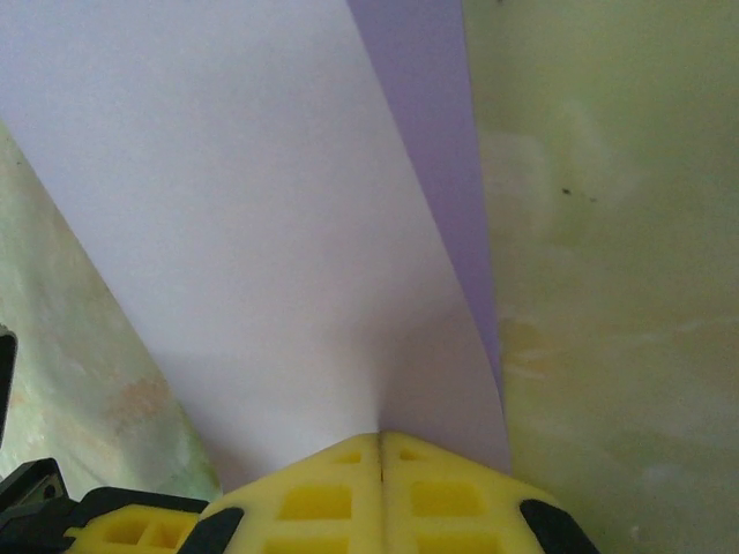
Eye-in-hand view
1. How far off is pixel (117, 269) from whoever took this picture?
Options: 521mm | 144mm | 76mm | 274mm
144mm
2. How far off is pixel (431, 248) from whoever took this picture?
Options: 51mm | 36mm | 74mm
74mm
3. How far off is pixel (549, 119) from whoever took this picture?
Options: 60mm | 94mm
60mm
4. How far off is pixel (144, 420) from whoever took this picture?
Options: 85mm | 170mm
170mm
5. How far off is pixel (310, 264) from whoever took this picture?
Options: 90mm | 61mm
90mm
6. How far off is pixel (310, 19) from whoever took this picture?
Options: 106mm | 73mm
73mm
